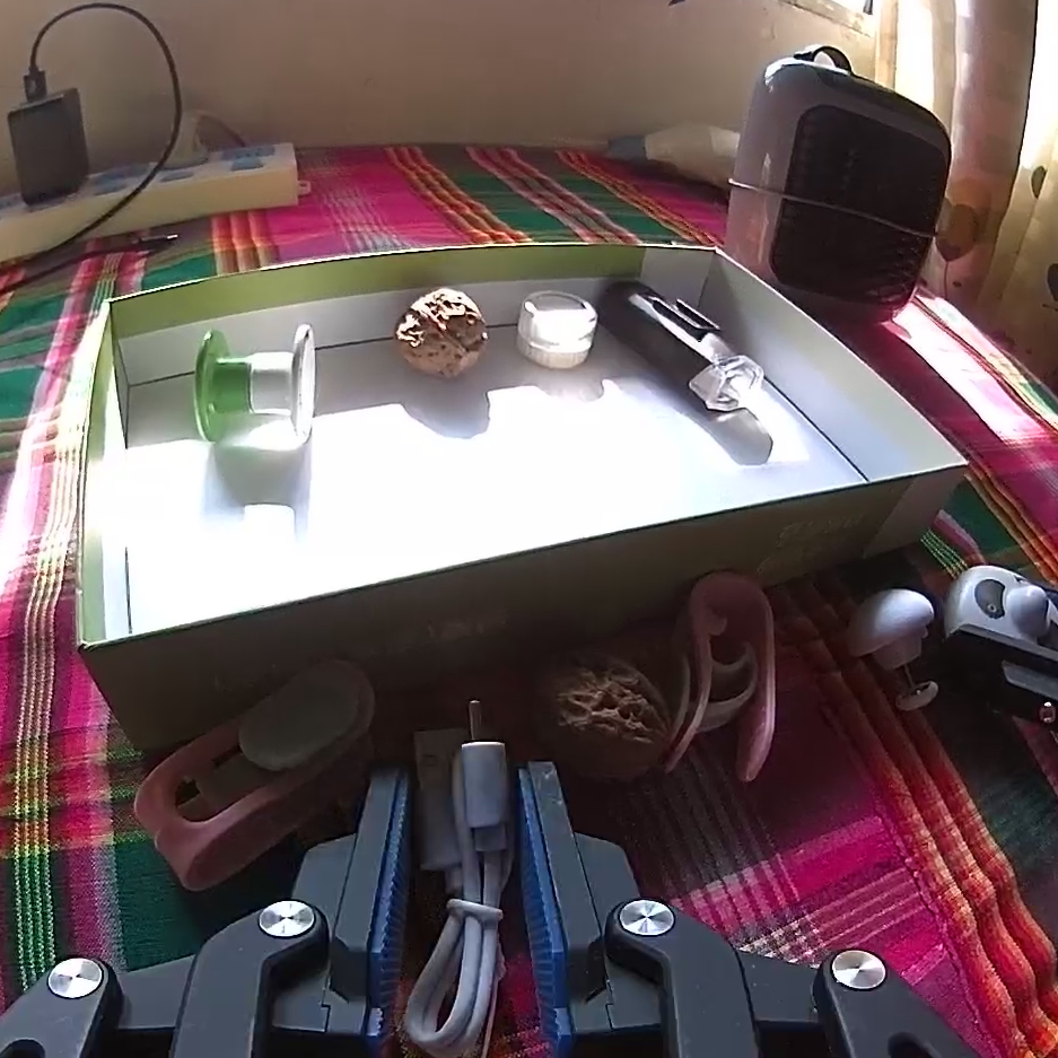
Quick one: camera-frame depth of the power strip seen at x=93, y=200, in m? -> I'd estimate 0.305 m.
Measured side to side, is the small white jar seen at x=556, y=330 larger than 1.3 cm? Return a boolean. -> True
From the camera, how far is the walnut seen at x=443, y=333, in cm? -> 20.6 cm from the camera.
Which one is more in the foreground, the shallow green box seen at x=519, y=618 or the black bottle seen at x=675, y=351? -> That's the shallow green box.
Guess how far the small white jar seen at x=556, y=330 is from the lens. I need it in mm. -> It's about 226 mm away.
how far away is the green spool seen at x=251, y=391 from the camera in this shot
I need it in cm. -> I'd estimate 18.1 cm.
